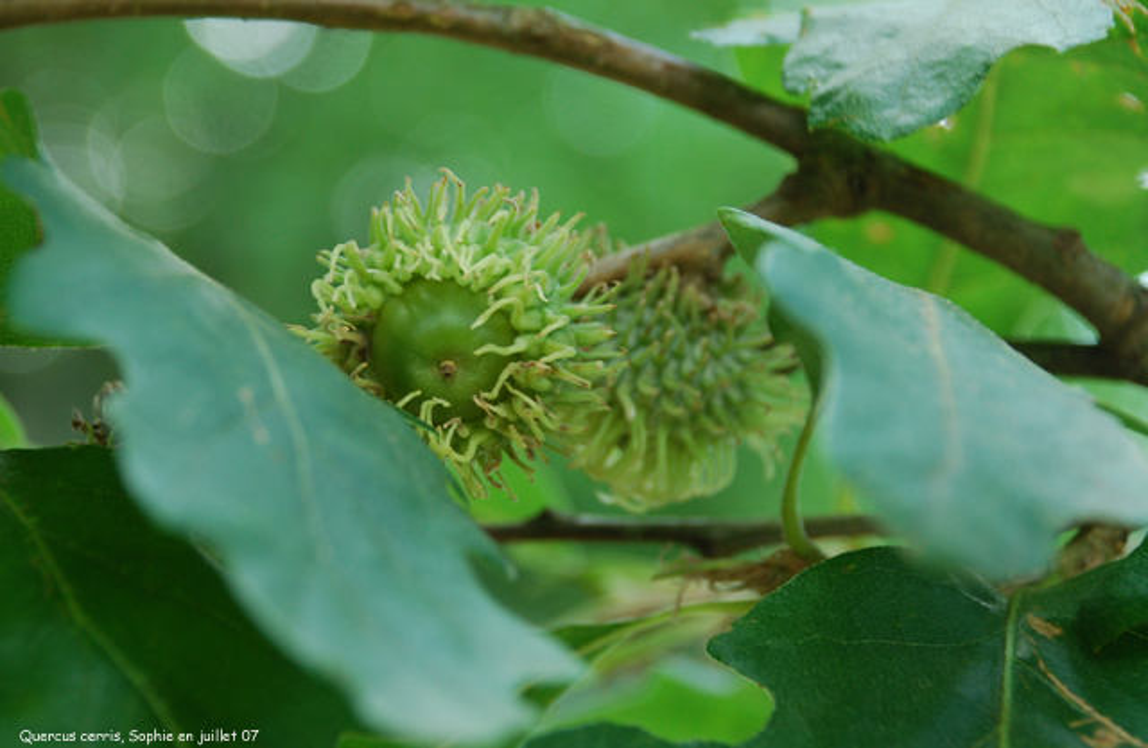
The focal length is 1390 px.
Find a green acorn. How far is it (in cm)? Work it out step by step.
Position in the image: (469, 321)
Edge pixels: (350, 243), (587, 411)
Apparent span = sqrt((587 - 350)**2 + (411 - 243)**2) = 291 px
Physical span ~ 2.7 cm
Distance from the camera = focal length * physical span / apparent span = 1390 * 2.7 / 291 = 12.9 cm
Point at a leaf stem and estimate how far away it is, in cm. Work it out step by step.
Position in the image: (793, 497)
Edge pixels: (799, 555), (818, 397)
Apparent span = sqrt((818 - 799)**2 + (555 - 397)**2) = 159 px
Physical span ~ 1.5 cm
Distance from the camera = focal length * physical span / apparent span = 1390 * 1.5 / 159 = 13.1 cm
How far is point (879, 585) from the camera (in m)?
0.117
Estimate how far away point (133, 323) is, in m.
0.089
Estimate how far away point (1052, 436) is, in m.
0.087
